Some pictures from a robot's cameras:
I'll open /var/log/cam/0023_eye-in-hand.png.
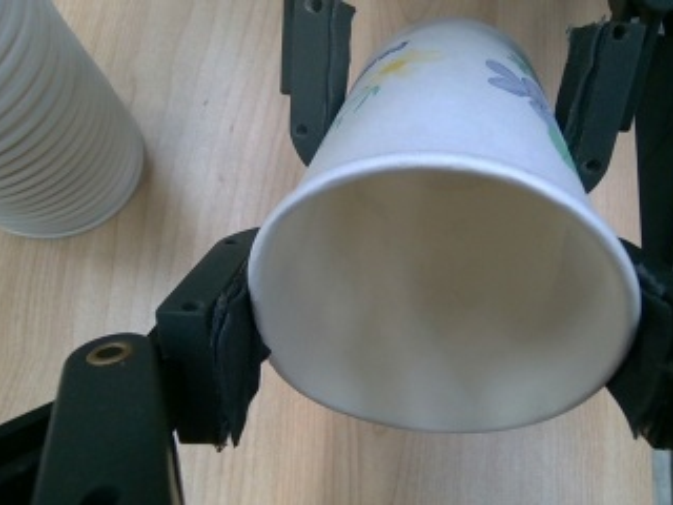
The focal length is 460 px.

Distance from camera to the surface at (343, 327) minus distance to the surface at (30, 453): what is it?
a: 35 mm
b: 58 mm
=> a
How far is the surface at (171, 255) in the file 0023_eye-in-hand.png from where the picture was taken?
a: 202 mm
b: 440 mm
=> a
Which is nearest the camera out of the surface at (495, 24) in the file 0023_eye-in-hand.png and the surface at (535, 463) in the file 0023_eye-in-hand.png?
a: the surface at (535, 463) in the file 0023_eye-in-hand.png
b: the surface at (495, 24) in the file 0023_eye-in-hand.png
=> a
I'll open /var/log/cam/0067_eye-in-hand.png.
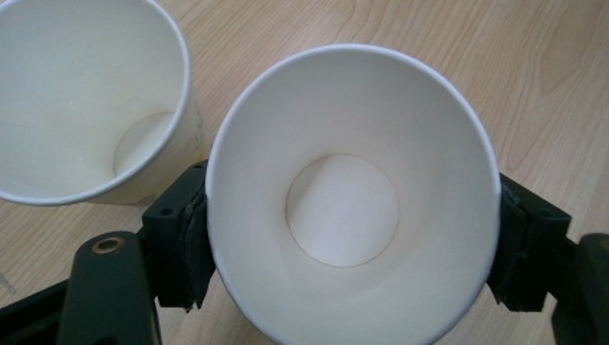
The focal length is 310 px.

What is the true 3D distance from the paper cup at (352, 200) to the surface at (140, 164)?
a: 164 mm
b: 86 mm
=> b
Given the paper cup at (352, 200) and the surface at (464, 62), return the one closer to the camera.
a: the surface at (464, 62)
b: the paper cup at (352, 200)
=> b
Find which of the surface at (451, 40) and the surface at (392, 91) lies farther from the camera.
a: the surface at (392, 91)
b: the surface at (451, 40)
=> b
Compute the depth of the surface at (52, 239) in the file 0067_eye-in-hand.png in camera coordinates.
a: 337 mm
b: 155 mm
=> b
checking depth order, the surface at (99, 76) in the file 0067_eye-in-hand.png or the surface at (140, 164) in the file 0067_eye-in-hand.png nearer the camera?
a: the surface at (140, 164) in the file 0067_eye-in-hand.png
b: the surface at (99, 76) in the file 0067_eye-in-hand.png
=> a
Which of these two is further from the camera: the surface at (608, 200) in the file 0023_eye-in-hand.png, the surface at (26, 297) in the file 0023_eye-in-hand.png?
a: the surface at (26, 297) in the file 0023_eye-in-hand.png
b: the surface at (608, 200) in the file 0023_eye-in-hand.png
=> b
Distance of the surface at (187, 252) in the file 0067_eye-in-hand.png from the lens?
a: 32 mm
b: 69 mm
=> b
